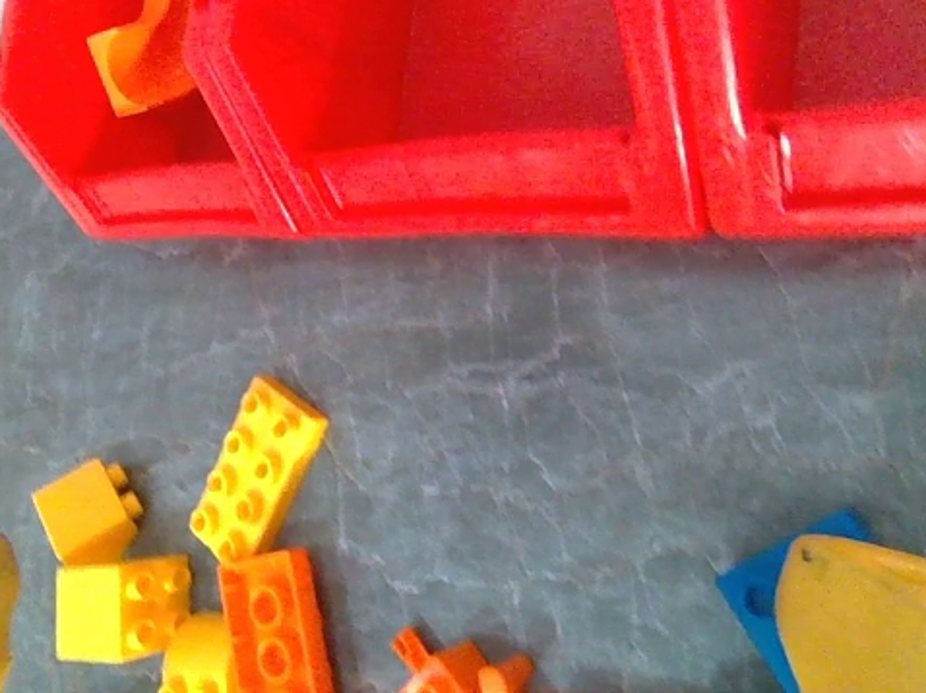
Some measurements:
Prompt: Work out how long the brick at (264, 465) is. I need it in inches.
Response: 2.5 in

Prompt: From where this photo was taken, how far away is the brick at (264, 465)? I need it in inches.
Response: 10.3 in

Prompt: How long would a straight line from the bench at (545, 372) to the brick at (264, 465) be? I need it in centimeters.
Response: 10.5 cm

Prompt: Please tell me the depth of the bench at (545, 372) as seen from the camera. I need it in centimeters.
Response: 21.8 cm

